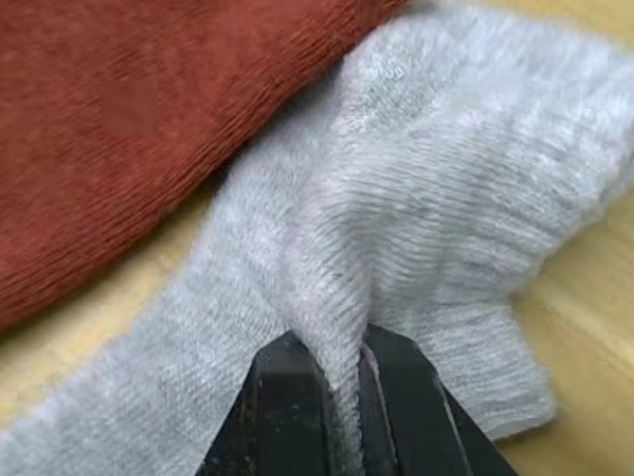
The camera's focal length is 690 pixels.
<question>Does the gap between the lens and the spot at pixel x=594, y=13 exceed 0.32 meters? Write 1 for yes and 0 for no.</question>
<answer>0</answer>
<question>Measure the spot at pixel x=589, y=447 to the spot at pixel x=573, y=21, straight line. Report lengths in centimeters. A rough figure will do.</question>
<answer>Approximately 8 centimeters.</answer>
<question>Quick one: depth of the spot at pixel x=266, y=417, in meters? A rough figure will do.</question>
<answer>About 0.07 meters from the camera.</answer>
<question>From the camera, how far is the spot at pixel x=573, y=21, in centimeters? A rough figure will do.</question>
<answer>It's 14 centimeters away.</answer>
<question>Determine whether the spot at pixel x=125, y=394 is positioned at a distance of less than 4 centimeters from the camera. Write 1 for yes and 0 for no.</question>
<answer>0</answer>
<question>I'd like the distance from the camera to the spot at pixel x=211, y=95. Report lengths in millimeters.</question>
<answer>The spot at pixel x=211, y=95 sits about 123 millimeters away.</answer>
